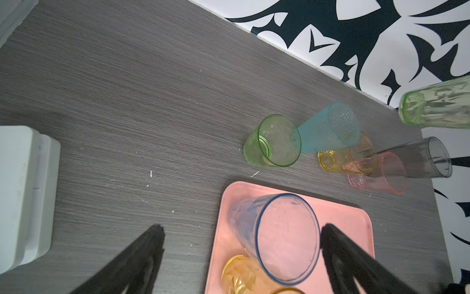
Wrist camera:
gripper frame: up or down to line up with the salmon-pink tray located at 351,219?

down

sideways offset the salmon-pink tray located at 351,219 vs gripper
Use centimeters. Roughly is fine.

27 centimeters to the right

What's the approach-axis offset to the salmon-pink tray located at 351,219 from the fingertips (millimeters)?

~210 millimeters

